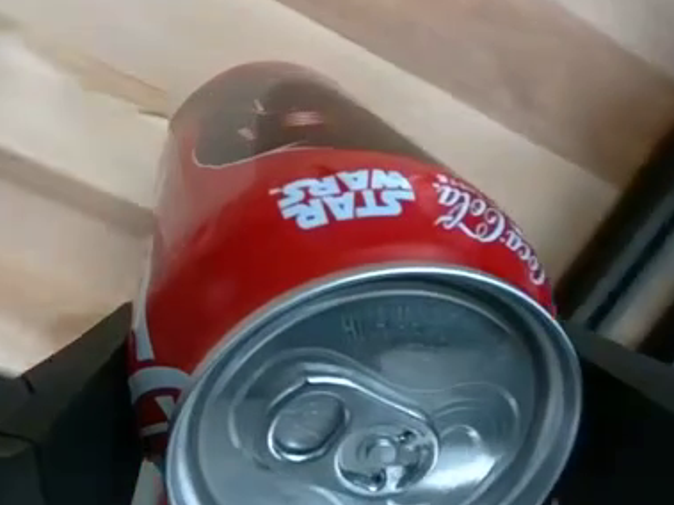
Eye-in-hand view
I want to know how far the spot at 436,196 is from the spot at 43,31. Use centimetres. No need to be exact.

17

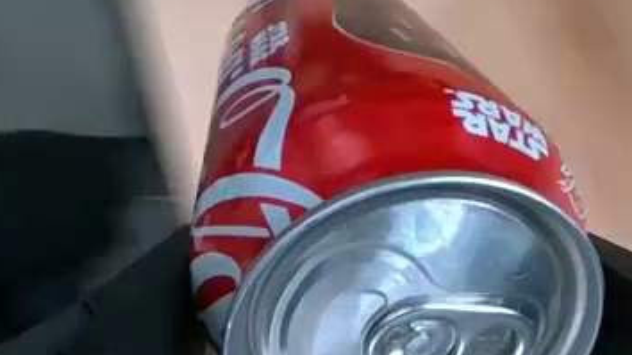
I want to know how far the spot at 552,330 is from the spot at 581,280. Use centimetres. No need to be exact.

1

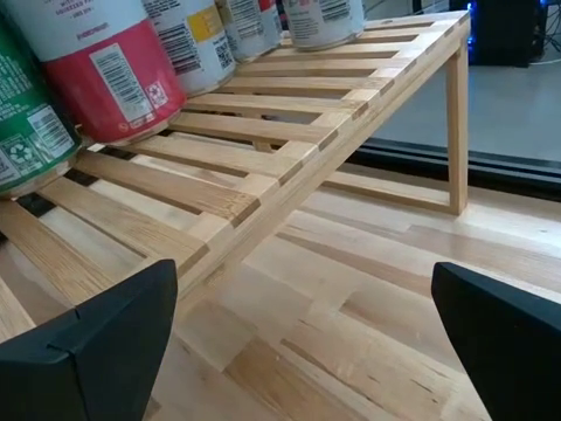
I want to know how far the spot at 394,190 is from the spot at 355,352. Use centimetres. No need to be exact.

19

